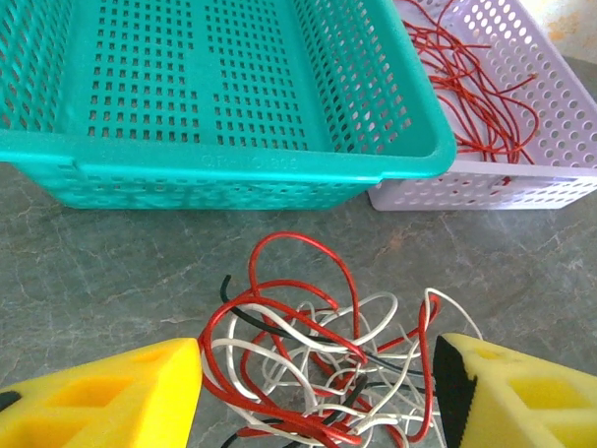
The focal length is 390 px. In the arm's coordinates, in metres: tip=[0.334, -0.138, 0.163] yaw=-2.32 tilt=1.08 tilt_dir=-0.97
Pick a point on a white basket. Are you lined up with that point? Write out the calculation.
White basket: pixel (580, 157)
Spot straight below the gripper: (214, 416)
Gap right in the picture ≈ 0.327 m
Gap up in the picture ≈ 0.241 m
Picture right, in the arm's axes = (cos(yaw), sin(yaw)) = (cos(-2.32), sin(-2.32)) = (-0.681, -0.732)
Picture up, in the arm's axes = (-sin(yaw), cos(yaw)) = (0.732, -0.681)
Move = gap right * picture right + gap up * picture up = 0.327 * (-0.681, -0.732) + 0.241 * (0.732, -0.681) = (-0.046, -0.403) m
Goal = tip + move = (0.334, -0.138) + (-0.046, -0.403) = (0.288, -0.541) m
Length of the move = sqrt((-0.046)^2 + (-0.403)^2) = 0.406 m
Lined up (within 0.02 m)? 0.406 >= 0.02, so no
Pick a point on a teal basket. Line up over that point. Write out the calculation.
Teal basket: pixel (259, 93)
Spot straight below the gripper: (214, 416)
Gap right in the picture ≈ 0.002 m
Gap up in the picture ≈ 0.255 m
Picture right, in the arm's axes = (cos(yaw), sin(yaw)) = (cos(-2.32), sin(-2.32)) = (-0.681, -0.732)
Picture up, in the arm's axes = (-sin(yaw), cos(yaw)) = (0.732, -0.681)
Move = gap right * picture right + gap up * picture up = 0.002 * (-0.681, -0.732) + 0.255 * (0.732, -0.681) = (0.185, -0.175) m
Goal = tip + move = (0.334, -0.138) + (0.185, -0.175) = (0.519, -0.313) m
Length of the move = sqrt(0.185^2 + (-0.175)^2) = 0.255 m
Lined up to begin with (within 0.02 m)? 0.255 >= 0.02, so no
